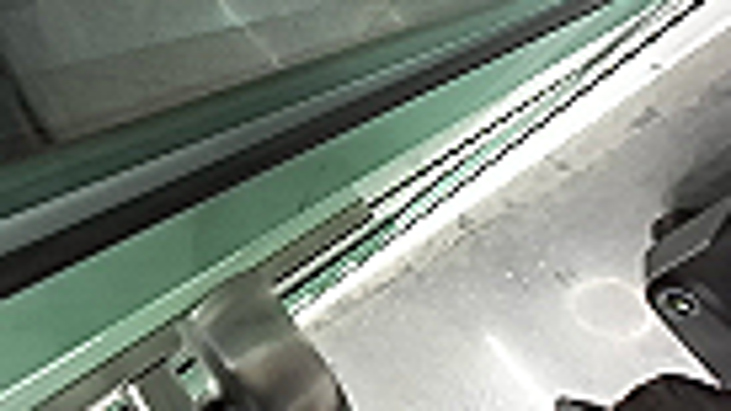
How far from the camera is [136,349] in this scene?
0.575 ft

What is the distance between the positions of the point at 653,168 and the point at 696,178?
75mm

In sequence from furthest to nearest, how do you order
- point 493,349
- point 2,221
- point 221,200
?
1. point 493,349
2. point 221,200
3. point 2,221

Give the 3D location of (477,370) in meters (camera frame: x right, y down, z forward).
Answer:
(0.369, 0.551, 1.647)

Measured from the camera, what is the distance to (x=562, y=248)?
1253 mm

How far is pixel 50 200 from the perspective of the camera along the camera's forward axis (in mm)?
117

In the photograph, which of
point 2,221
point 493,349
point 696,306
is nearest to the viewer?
point 2,221

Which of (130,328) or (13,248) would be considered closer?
(13,248)

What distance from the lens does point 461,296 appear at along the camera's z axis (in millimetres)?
1551

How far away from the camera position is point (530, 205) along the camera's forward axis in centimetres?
126.1

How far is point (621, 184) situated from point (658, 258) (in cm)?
25.1

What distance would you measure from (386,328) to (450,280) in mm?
447

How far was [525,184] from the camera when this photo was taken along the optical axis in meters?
1.25

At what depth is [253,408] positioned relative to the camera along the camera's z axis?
123 millimetres

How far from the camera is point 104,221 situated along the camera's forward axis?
0.413 feet

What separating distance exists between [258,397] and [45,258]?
64 mm

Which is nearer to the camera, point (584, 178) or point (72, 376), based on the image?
point (72, 376)

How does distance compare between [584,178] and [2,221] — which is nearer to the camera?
[2,221]

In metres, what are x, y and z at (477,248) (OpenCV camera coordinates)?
(0.323, 0.124, 1.431)

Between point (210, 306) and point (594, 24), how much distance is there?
0.38 m

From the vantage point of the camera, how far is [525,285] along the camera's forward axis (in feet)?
4.51

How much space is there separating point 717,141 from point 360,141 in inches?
39.18

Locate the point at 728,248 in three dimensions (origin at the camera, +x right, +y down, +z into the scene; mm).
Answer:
(559, 66, 784)
